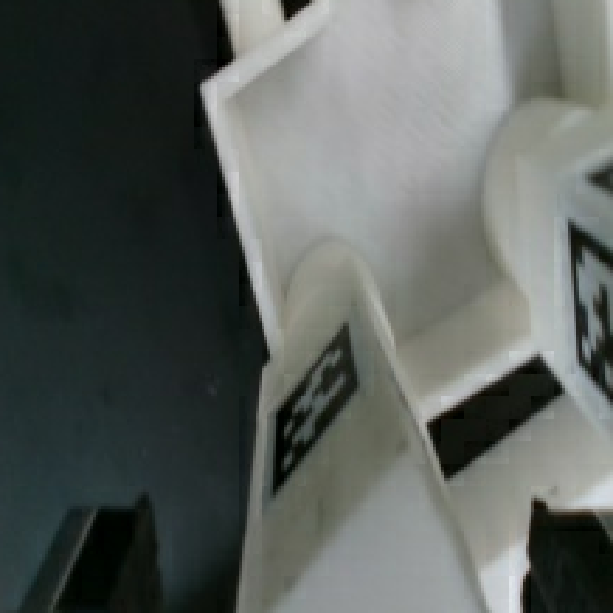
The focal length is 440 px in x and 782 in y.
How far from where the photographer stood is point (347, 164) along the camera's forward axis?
142mm

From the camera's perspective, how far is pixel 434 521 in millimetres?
63

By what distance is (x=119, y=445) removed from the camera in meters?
0.159

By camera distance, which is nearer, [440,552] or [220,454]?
[440,552]

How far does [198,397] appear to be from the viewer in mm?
156

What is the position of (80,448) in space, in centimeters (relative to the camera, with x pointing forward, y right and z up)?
(15.9, -8.0, -2.8)

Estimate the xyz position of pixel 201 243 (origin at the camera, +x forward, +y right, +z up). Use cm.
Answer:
(14.7, -3.5, 1.2)

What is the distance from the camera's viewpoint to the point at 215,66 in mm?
137

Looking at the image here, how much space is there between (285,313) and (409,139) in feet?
0.165

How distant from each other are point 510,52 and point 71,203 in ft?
0.462

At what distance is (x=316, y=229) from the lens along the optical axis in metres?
0.145

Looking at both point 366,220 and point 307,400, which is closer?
point 307,400

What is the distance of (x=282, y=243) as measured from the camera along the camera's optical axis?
145 mm

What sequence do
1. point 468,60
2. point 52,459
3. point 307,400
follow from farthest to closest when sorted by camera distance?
1. point 52,459
2. point 468,60
3. point 307,400

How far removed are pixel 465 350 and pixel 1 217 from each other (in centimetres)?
14.8

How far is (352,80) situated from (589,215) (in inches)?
2.75

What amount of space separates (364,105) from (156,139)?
6.6cm

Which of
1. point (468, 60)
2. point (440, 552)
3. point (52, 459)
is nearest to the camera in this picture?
point (440, 552)

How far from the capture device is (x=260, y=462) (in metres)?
0.096

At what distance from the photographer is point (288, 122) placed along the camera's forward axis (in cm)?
13.9

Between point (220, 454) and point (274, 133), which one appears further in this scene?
point (220, 454)

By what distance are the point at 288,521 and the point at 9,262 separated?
0.396 feet

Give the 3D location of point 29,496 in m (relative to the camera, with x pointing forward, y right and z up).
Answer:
(0.161, -0.100, -0.038)
